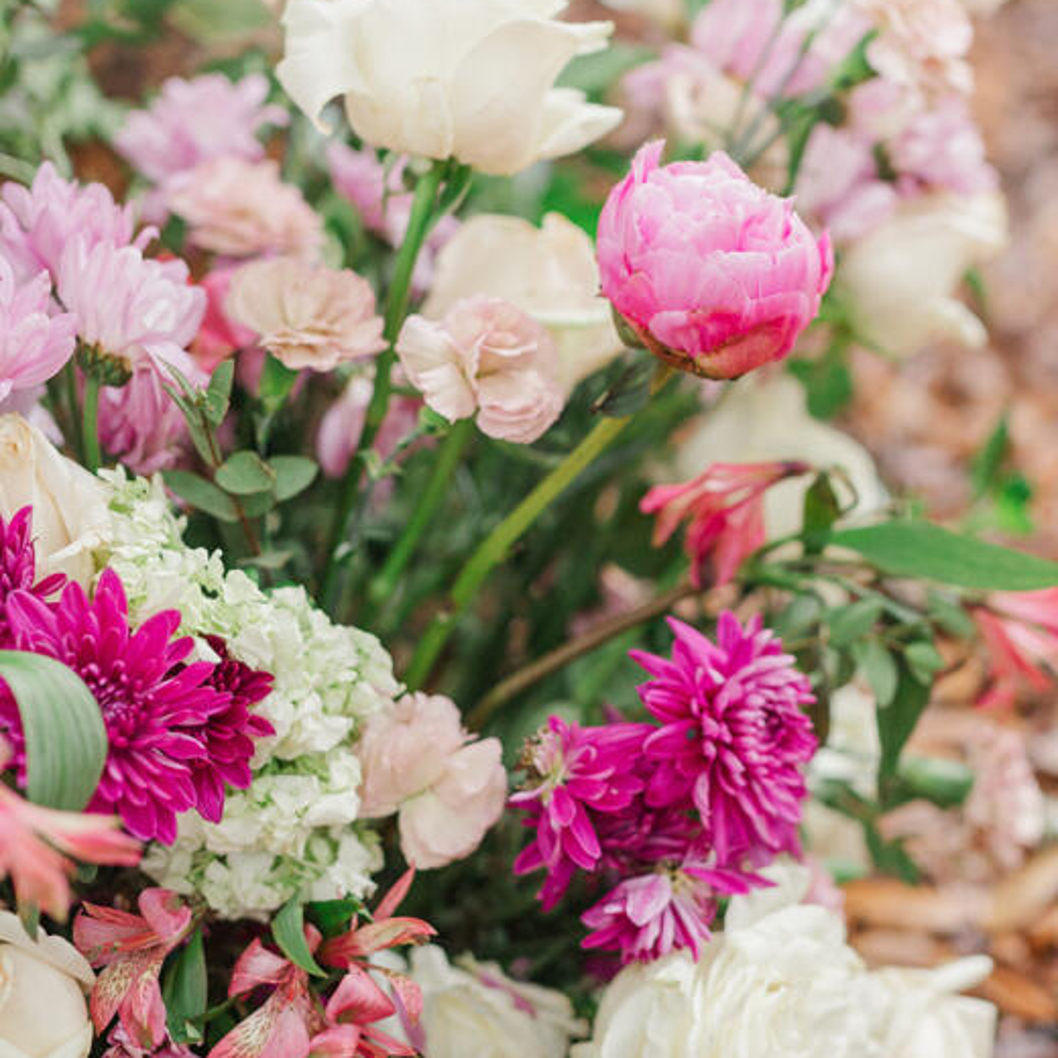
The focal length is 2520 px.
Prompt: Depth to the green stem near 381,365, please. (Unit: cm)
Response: 69 centimetres

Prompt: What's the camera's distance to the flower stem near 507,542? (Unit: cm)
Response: 69 centimetres

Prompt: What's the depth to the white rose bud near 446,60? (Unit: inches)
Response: 25 inches

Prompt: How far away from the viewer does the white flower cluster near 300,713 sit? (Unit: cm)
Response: 63 centimetres

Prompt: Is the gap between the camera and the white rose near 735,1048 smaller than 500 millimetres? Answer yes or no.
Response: no

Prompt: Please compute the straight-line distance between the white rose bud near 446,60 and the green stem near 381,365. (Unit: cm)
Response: 10 centimetres

